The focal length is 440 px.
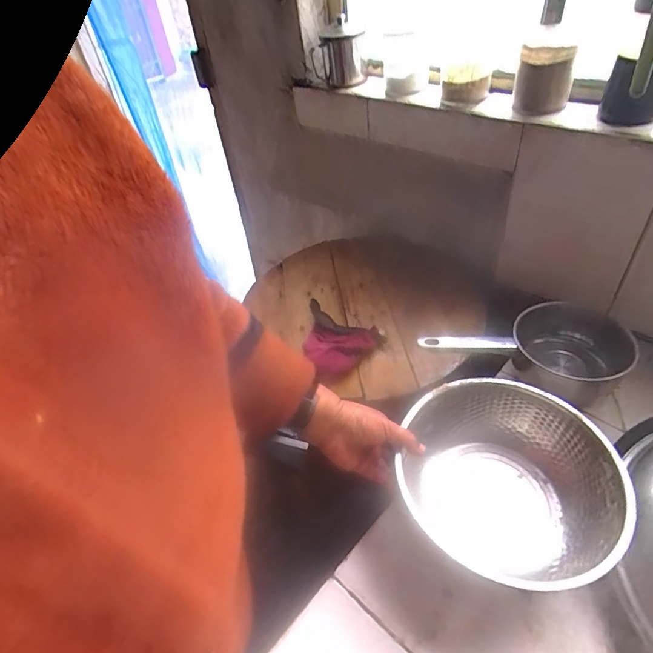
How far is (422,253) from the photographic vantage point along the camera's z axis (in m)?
0.960

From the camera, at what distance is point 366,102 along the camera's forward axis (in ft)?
2.678

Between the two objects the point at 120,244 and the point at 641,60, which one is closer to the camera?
the point at 120,244

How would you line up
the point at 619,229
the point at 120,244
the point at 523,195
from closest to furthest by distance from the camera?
the point at 120,244
the point at 619,229
the point at 523,195

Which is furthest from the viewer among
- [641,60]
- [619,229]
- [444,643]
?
[619,229]

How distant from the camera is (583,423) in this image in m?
0.533

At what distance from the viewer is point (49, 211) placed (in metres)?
0.199

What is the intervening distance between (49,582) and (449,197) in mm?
821

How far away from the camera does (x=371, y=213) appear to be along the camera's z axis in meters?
0.992

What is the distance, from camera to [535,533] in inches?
20.53

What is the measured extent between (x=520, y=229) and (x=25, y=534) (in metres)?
0.923

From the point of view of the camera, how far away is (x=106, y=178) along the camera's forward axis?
0.747ft

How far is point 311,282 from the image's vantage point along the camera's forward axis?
88.4 cm

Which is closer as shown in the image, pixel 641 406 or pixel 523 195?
pixel 641 406

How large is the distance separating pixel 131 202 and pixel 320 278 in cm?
65.9

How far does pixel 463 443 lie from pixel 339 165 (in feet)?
2.080

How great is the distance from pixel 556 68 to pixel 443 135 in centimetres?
19.3

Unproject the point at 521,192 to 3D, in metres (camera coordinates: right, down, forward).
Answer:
(0.362, -0.248, 0.815)

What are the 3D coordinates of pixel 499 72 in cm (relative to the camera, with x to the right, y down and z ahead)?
(27.4, -40.2, 69.6)

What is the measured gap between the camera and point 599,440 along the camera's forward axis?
1.699 ft

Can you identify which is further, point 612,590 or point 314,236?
point 314,236

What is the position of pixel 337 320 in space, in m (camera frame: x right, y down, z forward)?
(0.021, -0.012, 0.806)

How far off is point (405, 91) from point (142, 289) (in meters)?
0.687
